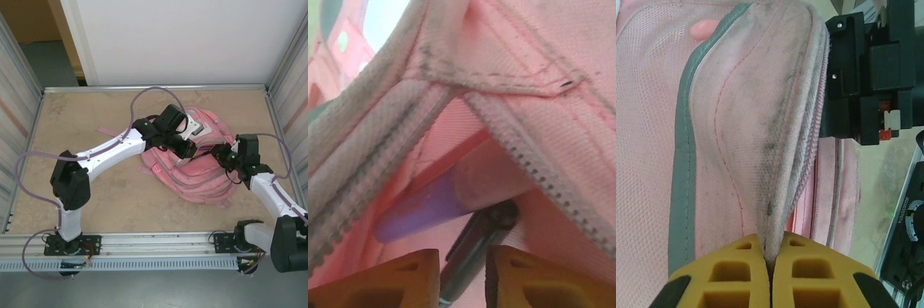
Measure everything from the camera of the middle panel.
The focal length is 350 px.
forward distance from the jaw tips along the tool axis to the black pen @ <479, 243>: 1.9 centimetres.
